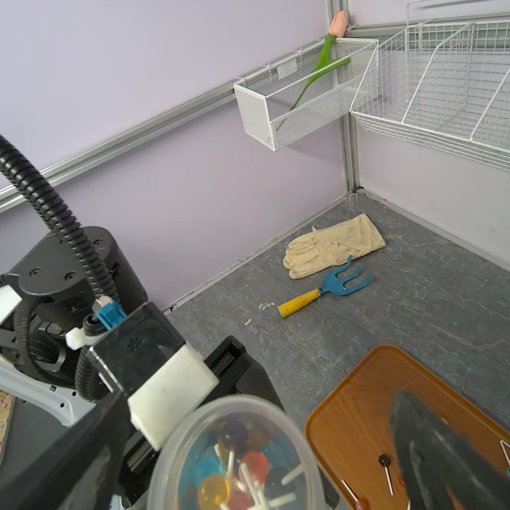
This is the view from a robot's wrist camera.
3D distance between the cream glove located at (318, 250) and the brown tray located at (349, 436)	39.4 cm.
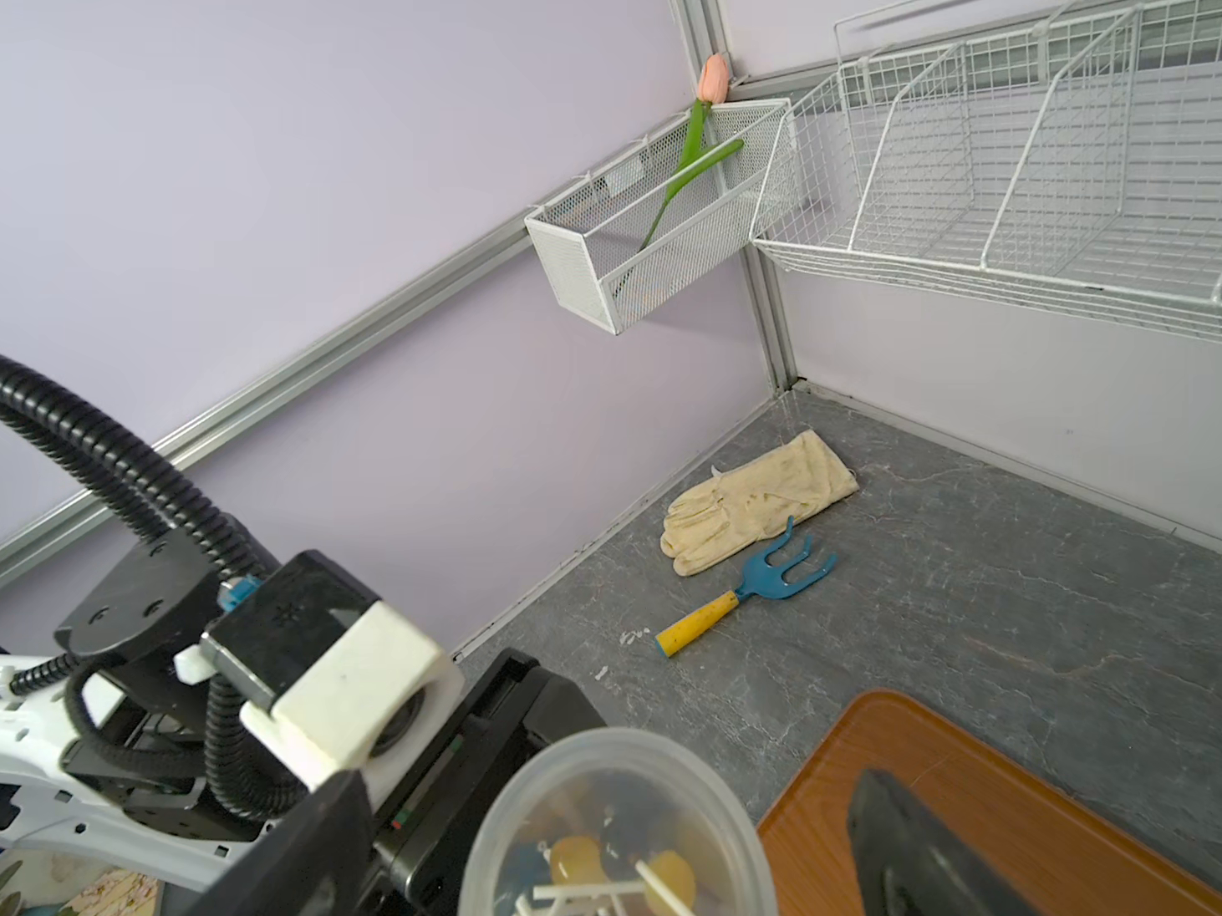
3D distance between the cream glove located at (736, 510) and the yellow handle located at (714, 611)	14.9 cm.
